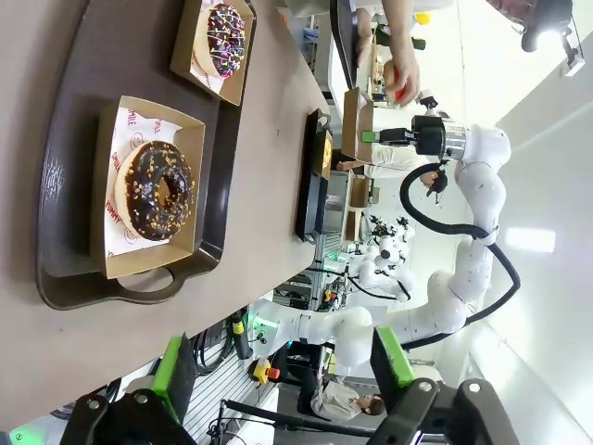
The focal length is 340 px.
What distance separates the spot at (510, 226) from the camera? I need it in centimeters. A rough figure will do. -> I'd say 308 centimeters.
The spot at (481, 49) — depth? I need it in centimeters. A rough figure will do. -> The camera is 360 centimeters from the spot at (481, 49).
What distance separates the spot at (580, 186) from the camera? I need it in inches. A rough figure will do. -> Around 72 inches.
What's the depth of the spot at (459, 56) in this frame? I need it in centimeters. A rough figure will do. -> Looks like 386 centimeters.
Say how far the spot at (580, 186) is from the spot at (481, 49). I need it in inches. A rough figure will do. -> Roughly 110 inches in a straight line.
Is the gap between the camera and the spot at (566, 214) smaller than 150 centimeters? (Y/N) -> N
